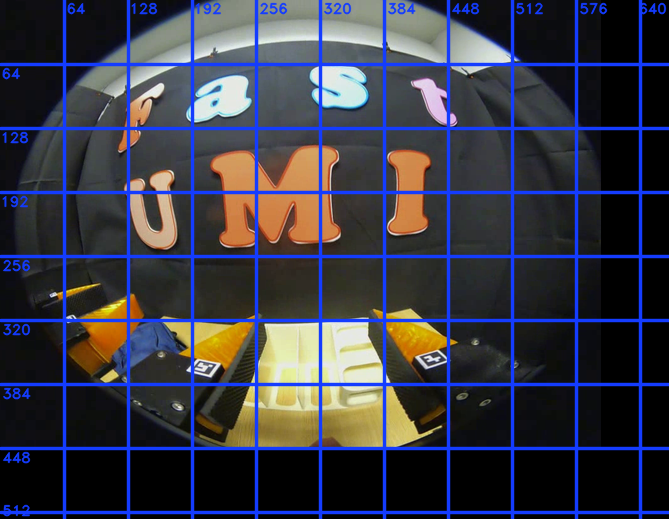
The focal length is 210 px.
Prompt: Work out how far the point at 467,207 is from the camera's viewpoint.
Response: 61.9 centimeters

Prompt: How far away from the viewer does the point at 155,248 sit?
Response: 63.5 centimeters

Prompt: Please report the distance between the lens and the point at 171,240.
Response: 62.7 centimeters

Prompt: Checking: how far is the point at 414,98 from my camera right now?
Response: 55.2 centimeters

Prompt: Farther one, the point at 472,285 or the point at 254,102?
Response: the point at 472,285

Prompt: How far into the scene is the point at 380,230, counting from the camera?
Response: 62.6 centimeters

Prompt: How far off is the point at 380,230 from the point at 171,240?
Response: 72.9 centimeters

